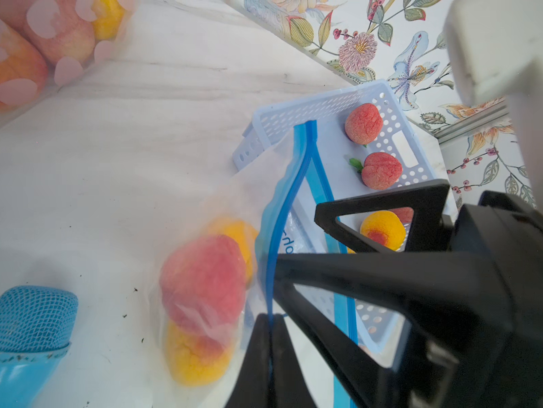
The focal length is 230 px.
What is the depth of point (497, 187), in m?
0.638
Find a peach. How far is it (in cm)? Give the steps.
Pixel: (364, 122)
Edge pixels: (354, 110), (373, 139)
Apparent size = sqrt((373 - 354)^2 + (139 - 110)^2) = 35 px
Real size ≈ 6.0 cm
Depth = focal length * real size / apparent size = 230 * 6.0 / 35 = 39.4 cm
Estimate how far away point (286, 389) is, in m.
0.060
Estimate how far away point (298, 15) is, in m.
0.425
